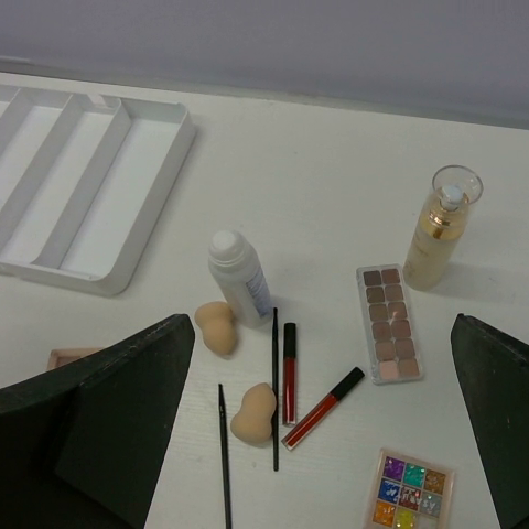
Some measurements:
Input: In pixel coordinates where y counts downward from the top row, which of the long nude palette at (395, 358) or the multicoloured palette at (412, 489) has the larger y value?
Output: the multicoloured palette
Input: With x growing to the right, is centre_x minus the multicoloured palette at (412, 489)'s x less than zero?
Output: yes
